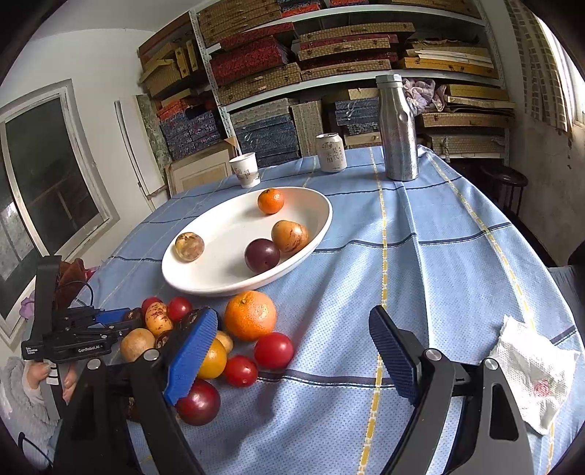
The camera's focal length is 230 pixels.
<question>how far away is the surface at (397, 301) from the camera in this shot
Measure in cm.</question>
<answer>about 18.4 centimetres</answer>
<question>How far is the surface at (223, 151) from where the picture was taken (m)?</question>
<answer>about 1.322 metres</answer>
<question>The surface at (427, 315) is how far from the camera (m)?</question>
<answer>about 0.157 metres</answer>
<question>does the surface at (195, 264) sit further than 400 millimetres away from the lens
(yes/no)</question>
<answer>no</answer>
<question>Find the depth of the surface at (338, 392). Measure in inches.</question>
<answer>about 5.3 inches</answer>
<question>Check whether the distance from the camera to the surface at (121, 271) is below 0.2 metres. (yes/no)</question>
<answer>no</answer>
